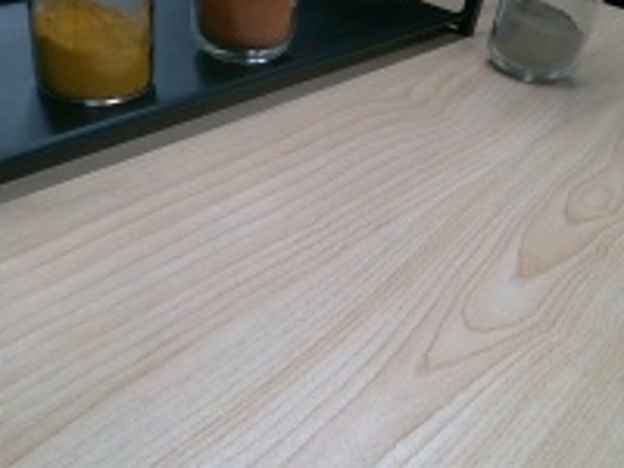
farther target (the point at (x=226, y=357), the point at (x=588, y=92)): the point at (x=588, y=92)
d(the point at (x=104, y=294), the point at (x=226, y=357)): 5 cm
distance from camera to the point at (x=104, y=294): 23 cm
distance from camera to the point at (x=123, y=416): 19 cm
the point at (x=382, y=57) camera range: 47 cm
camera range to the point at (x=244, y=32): 39 cm
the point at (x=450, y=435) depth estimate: 21 cm
